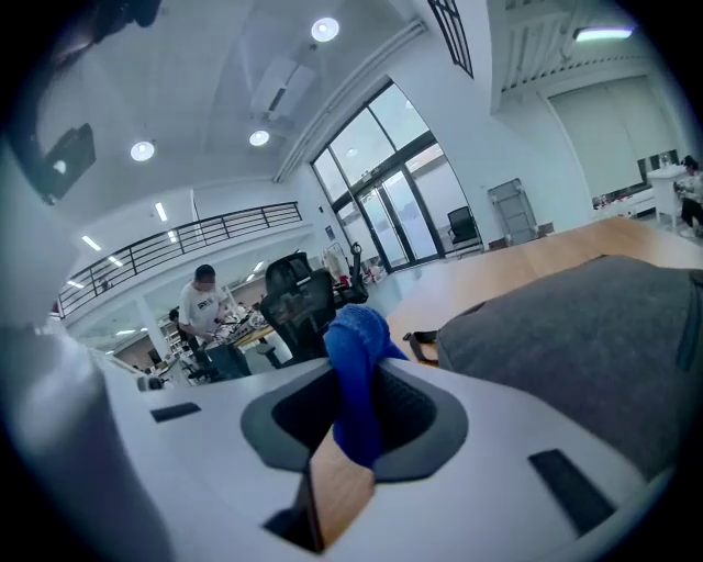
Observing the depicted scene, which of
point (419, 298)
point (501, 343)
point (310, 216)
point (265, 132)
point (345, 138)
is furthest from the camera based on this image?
point (310, 216)

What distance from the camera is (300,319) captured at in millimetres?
926

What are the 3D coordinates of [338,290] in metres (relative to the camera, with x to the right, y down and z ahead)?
(-0.178, 0.190, 2.086)

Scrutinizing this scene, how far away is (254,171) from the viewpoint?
15.337 ft

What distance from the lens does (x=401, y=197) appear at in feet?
12.509

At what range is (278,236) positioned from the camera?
195.47 inches

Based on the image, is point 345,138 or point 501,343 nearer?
point 501,343

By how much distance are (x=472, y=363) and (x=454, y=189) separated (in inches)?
157.35

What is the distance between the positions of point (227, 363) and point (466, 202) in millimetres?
4567

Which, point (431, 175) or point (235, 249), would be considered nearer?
point (431, 175)

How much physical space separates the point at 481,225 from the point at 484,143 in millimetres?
1567

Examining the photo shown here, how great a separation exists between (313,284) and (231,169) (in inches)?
232.60

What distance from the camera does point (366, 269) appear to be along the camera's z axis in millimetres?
5330

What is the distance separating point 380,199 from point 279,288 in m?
4.101

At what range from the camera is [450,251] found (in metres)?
3.554

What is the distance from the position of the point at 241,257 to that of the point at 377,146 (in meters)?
4.864

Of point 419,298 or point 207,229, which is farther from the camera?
point 207,229

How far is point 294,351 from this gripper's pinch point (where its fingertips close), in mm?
961

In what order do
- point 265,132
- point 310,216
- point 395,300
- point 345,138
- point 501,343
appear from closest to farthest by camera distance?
point 501,343 → point 395,300 → point 265,132 → point 345,138 → point 310,216

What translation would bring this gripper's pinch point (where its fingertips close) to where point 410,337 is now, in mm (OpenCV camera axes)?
(144, 96, 265)

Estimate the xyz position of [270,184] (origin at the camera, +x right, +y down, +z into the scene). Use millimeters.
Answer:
(-2998, -3305, 5269)

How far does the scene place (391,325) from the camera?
50.9 centimetres

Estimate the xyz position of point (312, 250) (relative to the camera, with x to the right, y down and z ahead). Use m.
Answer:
(-1.543, -0.940, 6.200)

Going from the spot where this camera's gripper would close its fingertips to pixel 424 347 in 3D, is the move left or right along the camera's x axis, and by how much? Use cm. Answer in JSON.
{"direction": "right", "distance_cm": 16.8}

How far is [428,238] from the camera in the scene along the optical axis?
3780mm

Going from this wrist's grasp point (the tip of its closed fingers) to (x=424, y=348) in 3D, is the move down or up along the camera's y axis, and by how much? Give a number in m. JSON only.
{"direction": "down", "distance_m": 0.111}

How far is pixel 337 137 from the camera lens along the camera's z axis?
13.579 ft
